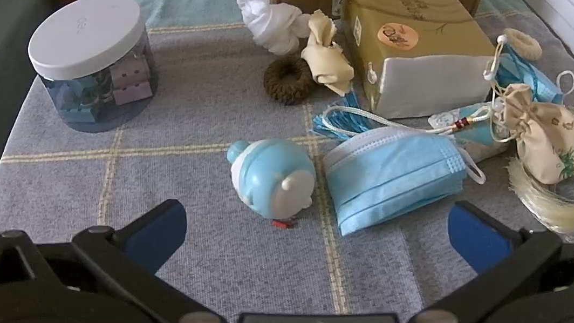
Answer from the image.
If you sort the brown scrunchie and the cream drawstring pouch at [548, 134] by x ascending, which is at index 0, the brown scrunchie or the cream drawstring pouch? The brown scrunchie
Moving the cream drawstring pouch which way, right or left, would make it more off-centre in the picture? Right
